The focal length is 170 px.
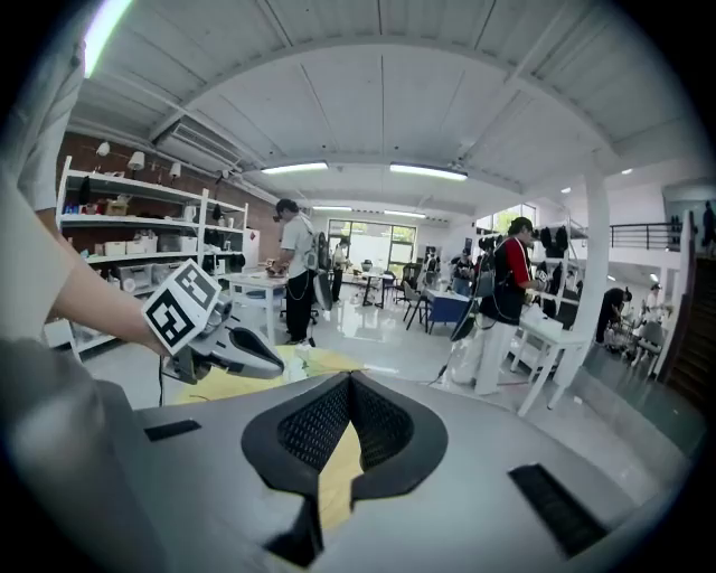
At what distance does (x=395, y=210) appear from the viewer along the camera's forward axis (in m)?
4.421

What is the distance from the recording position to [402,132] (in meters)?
1.782

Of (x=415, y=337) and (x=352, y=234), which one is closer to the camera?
(x=415, y=337)

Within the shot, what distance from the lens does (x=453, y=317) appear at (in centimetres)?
251.6

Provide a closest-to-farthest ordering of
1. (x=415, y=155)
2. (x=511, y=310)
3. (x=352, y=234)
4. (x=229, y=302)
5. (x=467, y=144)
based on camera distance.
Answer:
(x=229, y=302)
(x=511, y=310)
(x=467, y=144)
(x=415, y=155)
(x=352, y=234)

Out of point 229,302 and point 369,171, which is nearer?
point 229,302

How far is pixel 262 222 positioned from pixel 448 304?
4664mm

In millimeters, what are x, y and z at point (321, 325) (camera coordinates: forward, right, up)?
(2632, -566, -616)

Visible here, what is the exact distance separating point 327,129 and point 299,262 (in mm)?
1950

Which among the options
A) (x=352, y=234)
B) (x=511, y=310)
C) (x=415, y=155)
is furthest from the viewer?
(x=352, y=234)

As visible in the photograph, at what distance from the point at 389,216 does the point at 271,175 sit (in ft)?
10.633

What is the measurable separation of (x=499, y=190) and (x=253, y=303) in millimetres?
4544

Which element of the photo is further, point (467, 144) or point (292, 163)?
point (292, 163)

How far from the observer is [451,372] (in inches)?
65.57

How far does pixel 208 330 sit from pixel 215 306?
0.036 meters

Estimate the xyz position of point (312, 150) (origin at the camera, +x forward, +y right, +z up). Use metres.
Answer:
(2.380, -0.754, 2.309)

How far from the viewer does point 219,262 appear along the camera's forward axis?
240.0cm

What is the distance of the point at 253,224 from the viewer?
3710 mm

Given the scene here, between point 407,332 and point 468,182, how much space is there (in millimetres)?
3097

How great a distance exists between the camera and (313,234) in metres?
1.722

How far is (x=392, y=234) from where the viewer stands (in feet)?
15.481

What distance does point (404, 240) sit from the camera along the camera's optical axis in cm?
473.1

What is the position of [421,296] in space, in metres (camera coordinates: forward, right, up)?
(2.653, 1.039, -0.155)
